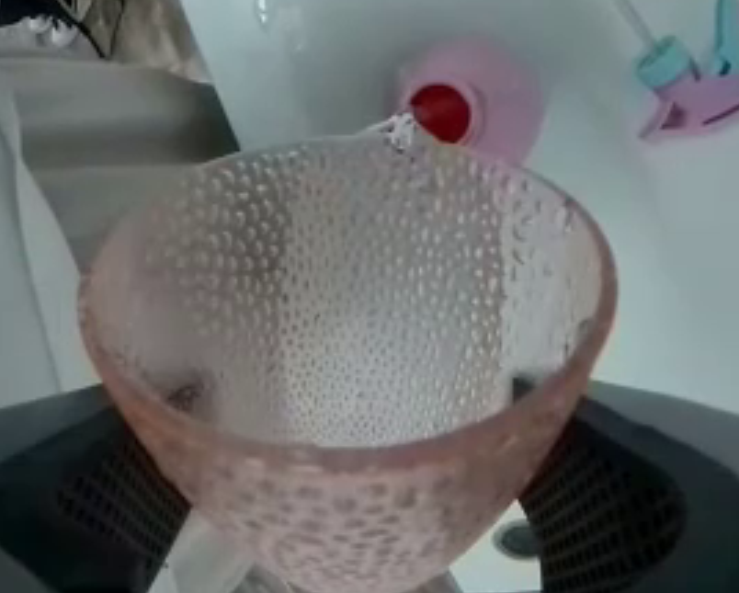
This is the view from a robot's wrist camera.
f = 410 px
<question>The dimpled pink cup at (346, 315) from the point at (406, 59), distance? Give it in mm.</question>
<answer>213 mm</answer>
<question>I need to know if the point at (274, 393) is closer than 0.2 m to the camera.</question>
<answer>yes</answer>
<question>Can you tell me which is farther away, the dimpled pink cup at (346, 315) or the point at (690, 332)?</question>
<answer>the point at (690, 332)</answer>
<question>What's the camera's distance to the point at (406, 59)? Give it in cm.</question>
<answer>24.5 cm</answer>
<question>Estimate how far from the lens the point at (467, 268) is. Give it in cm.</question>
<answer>9.6 cm</answer>
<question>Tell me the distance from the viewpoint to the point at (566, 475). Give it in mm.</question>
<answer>74 mm</answer>
